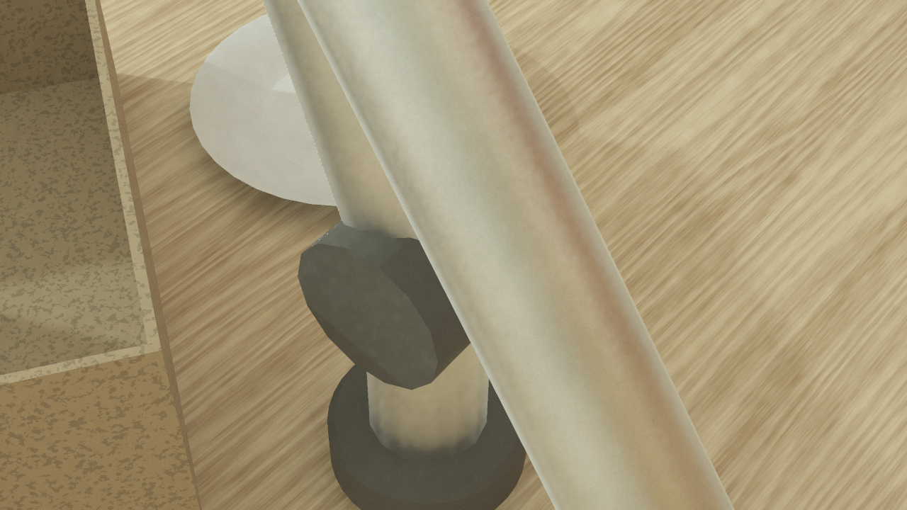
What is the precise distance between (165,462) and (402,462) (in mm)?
126

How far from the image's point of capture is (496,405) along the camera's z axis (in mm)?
703

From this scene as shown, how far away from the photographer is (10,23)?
34.56 inches

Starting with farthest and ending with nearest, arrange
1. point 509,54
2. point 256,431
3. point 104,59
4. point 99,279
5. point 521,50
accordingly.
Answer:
point 521,50 → point 99,279 → point 256,431 → point 104,59 → point 509,54

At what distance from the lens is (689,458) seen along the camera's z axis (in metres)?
0.49

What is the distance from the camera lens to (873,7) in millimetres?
1000

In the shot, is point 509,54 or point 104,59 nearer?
point 509,54

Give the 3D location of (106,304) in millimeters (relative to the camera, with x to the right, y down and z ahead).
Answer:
(-206, 29, 789)

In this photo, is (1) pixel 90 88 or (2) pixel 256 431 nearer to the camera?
(2) pixel 256 431

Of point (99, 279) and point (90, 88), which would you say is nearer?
point (99, 279)

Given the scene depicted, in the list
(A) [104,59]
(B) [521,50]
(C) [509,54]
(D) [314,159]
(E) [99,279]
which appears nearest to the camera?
(C) [509,54]

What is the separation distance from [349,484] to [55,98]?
39.0cm

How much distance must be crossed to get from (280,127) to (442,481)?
0.32m

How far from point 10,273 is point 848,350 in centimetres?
50.3

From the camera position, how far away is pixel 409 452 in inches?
26.58

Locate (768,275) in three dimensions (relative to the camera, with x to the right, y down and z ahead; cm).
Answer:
(19.3, 1.3, 81.4)

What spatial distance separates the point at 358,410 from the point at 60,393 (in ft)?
0.61

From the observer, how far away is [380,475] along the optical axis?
2.206 feet

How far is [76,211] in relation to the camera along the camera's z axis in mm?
841

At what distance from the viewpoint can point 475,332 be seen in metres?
0.49

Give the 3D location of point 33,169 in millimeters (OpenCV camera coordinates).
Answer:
(-274, -56, 866)

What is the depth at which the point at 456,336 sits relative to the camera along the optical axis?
576 mm

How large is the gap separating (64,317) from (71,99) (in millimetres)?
198
